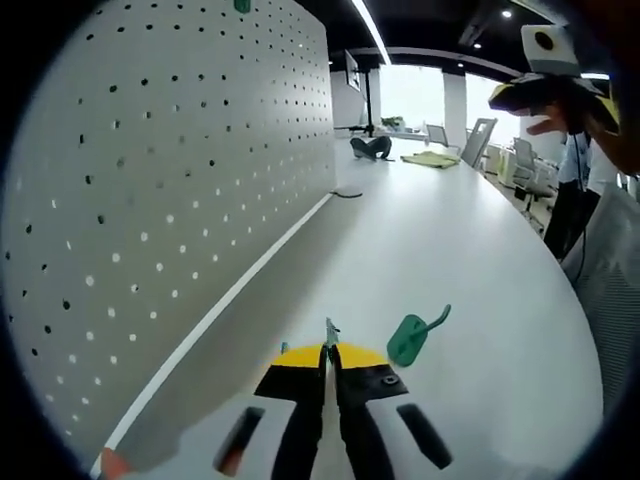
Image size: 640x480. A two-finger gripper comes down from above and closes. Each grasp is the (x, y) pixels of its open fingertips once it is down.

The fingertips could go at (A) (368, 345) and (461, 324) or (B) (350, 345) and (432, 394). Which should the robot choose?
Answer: A

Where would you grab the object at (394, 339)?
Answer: [[387, 322], [444, 352]]

